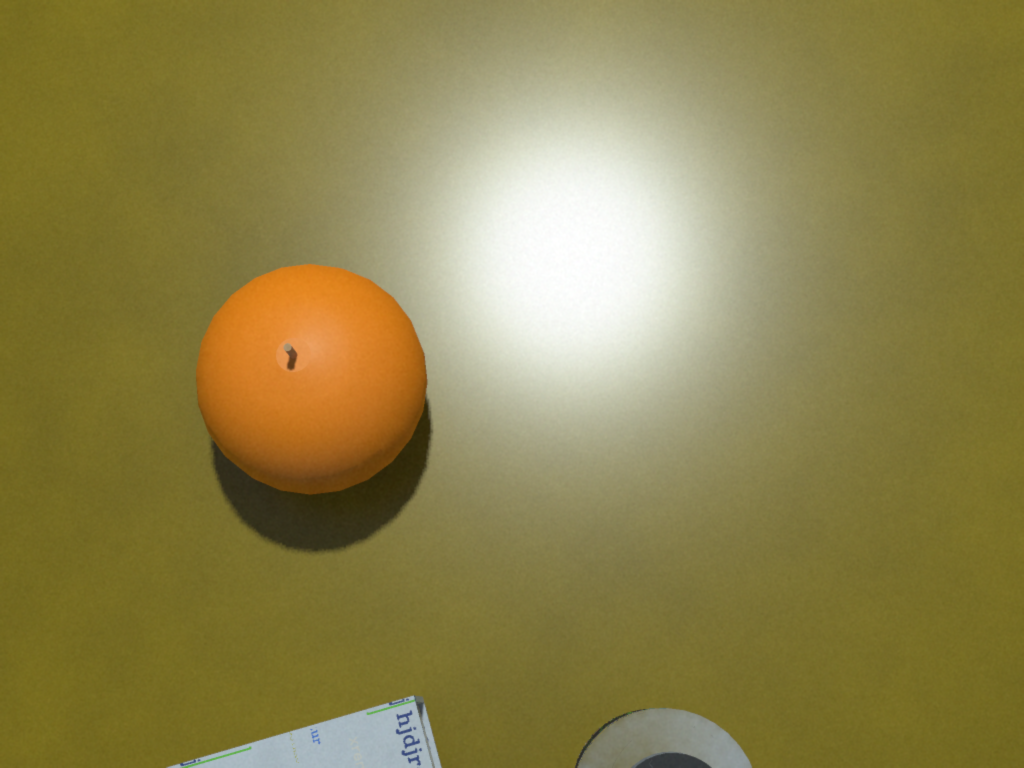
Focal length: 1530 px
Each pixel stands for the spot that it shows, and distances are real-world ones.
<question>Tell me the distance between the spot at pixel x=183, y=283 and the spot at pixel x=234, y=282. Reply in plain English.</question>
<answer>roughly 19 mm</answer>
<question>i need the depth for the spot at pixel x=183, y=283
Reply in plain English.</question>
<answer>Depth: 553 mm.</answer>
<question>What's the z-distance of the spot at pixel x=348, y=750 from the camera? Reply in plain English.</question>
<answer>Somewhere near 487 mm.</answer>
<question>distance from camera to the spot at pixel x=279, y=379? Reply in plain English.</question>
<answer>I'd say 473 mm.</answer>
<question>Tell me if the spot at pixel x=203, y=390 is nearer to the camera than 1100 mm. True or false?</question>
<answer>True.</answer>
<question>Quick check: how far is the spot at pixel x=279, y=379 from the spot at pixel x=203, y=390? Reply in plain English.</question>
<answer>I get 31 mm.</answer>
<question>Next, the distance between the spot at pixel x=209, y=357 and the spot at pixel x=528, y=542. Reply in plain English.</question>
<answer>Just about 127 mm.</answer>
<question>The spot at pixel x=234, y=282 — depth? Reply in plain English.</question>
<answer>Estimated at 552 mm.</answer>
